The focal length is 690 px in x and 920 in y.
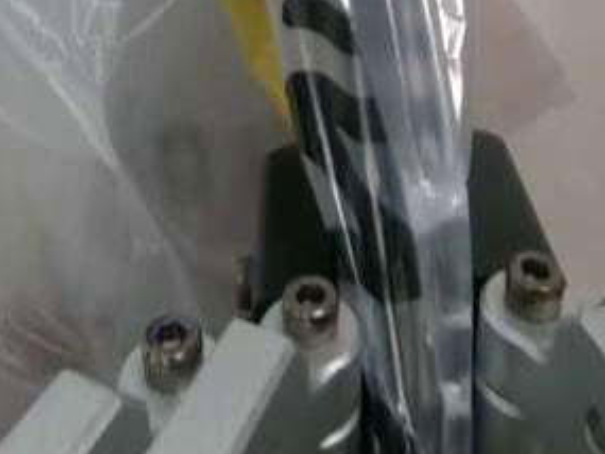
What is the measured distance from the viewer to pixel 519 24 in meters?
0.349

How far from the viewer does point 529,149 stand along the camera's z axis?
17.22 inches

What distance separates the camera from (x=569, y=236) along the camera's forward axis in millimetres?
474

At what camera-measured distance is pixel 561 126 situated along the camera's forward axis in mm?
431

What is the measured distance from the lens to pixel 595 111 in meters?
0.428
